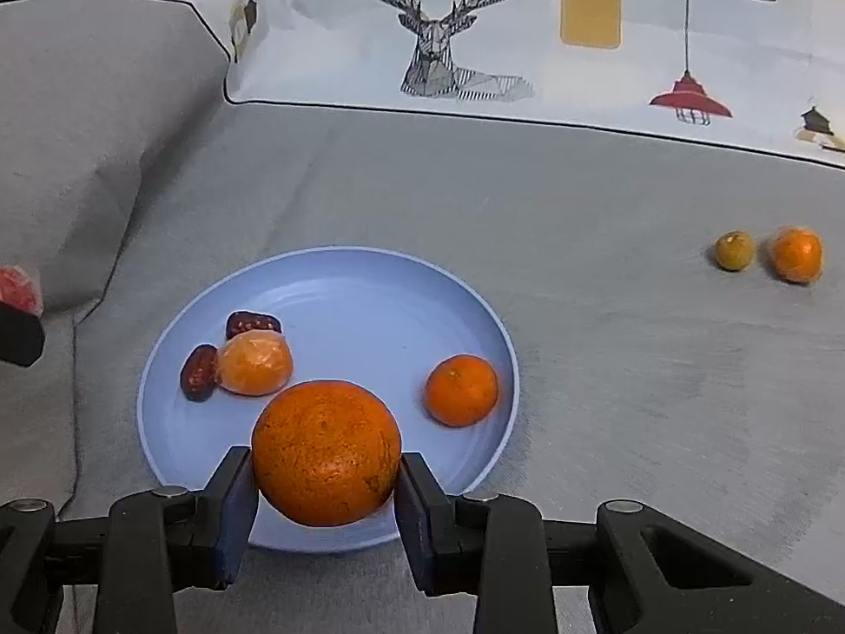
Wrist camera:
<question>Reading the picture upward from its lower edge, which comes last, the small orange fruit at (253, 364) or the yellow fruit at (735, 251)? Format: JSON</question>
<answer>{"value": "the yellow fruit"}</answer>
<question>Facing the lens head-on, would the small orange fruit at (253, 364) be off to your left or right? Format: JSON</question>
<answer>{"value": "right"}</answer>
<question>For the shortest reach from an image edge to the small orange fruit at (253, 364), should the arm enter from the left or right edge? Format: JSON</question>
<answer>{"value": "left"}</answer>
